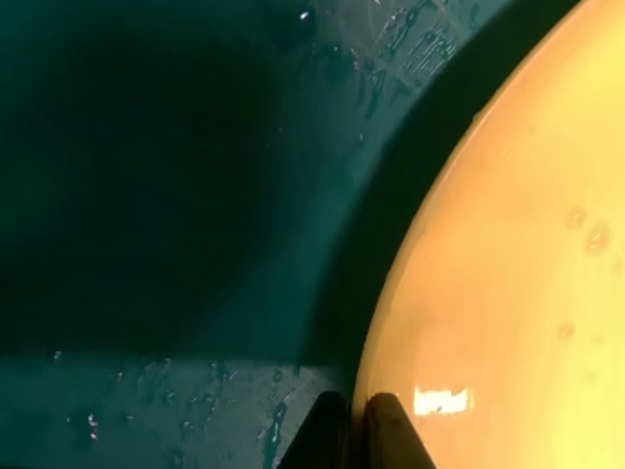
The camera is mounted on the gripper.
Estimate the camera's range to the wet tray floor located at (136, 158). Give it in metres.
about 0.095 metres

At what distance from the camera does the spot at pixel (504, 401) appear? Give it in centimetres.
about 11.3 centimetres

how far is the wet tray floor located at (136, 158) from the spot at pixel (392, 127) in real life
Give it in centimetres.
about 4.1 centimetres

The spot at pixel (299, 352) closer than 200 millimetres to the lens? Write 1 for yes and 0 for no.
1

